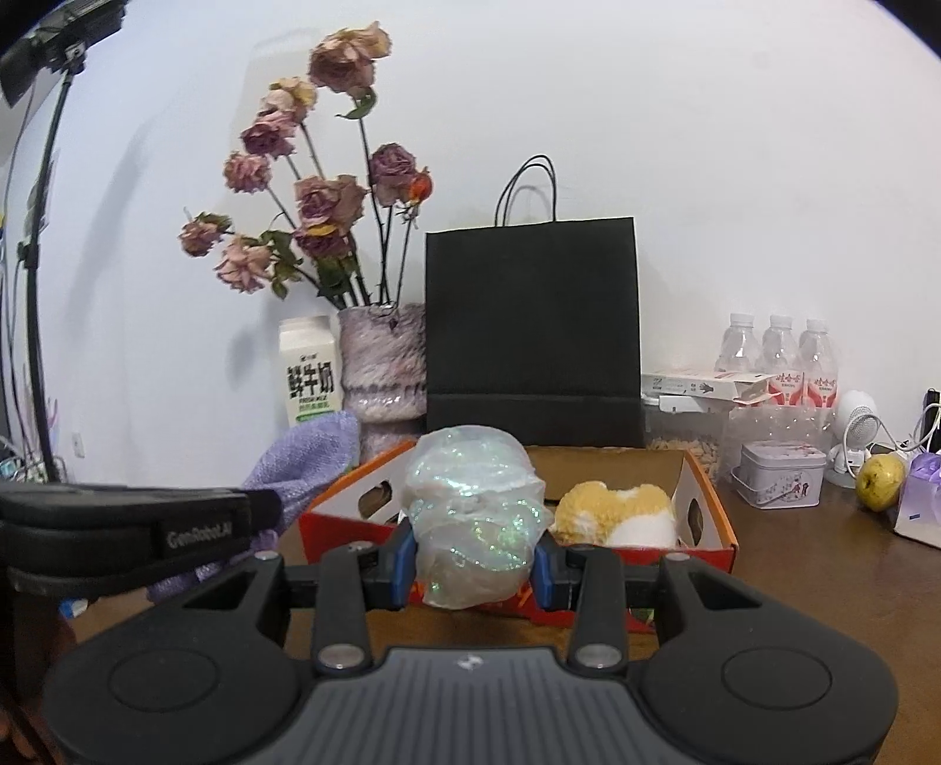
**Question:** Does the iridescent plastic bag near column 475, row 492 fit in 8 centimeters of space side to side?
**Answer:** Yes

